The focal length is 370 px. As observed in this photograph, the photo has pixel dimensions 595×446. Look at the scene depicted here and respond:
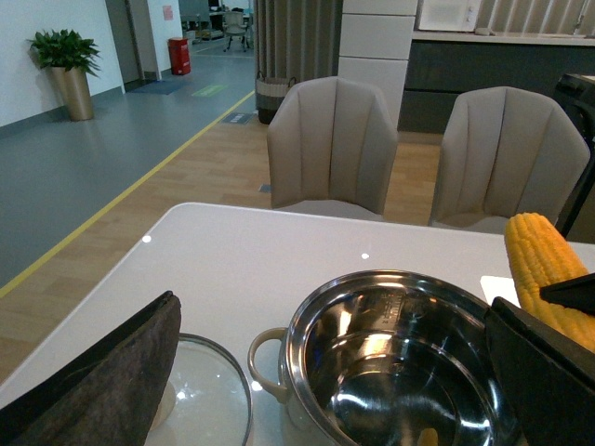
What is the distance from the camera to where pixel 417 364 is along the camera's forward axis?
16.86 inches

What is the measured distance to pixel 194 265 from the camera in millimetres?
685

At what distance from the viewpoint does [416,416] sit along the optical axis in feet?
1.282

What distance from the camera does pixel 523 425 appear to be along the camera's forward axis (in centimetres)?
8.5

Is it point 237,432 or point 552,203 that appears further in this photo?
point 552,203

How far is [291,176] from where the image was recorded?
56.86 inches

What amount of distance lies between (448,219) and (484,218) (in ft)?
0.477

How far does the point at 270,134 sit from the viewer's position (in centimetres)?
134.1

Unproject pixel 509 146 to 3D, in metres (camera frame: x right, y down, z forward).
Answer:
(0.748, -0.289, 1.296)

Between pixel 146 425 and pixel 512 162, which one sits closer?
pixel 146 425

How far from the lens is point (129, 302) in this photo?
59.7 centimetres

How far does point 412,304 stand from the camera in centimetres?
43.0

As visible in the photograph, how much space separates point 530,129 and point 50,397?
151.7cm

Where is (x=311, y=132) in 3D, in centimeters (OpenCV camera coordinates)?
(5.8, -36.3, 140.6)

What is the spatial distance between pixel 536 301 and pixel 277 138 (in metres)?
1.189

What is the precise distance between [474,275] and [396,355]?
318 mm

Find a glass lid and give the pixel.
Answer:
(209,395)
